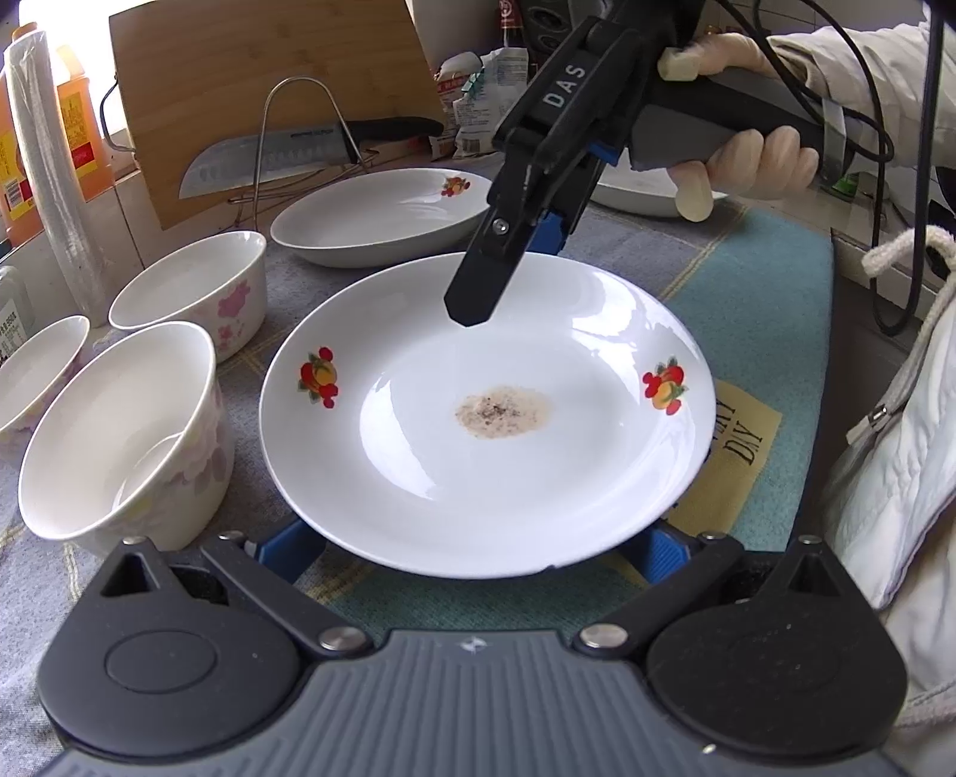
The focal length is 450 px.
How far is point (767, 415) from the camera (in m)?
0.178
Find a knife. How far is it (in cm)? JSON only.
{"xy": [281, 156], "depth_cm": 34.0}
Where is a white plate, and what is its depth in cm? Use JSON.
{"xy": [490, 479], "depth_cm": 15.8}
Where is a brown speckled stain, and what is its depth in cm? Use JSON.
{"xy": [501, 411], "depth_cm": 18.3}
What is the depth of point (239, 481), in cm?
16.7
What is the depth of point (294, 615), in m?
0.064
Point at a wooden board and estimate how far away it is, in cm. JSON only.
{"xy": [269, 78], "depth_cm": 31.1}
